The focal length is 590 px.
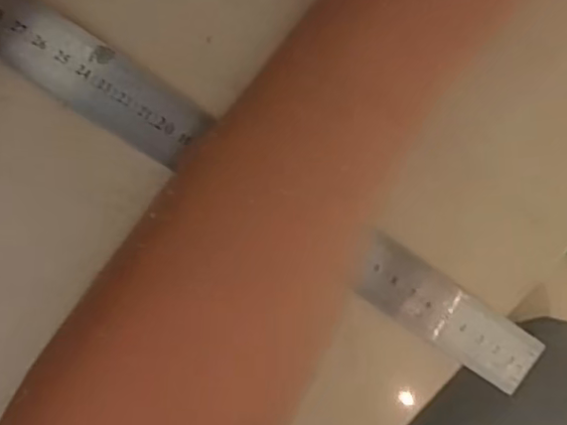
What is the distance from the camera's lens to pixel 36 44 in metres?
0.216

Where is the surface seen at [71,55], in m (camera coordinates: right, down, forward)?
(-0.086, -0.063, 0.221)

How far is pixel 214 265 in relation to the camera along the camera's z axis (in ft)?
0.664

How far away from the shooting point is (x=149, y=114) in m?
0.235

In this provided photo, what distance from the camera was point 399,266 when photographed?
0.272 metres

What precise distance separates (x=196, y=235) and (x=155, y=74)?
75mm

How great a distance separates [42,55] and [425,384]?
224mm

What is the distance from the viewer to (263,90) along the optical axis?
0.211m

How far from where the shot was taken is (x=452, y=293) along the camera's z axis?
282mm

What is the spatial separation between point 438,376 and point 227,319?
0.419ft

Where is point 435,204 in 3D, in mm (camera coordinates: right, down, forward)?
(61, -5, 267)

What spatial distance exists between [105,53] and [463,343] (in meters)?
0.203

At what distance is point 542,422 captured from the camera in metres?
0.339

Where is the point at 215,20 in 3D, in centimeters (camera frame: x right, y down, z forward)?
(-2.9, -7.9, 23.6)

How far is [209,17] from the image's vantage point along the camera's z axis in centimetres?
23.5

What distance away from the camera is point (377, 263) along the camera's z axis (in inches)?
10.63
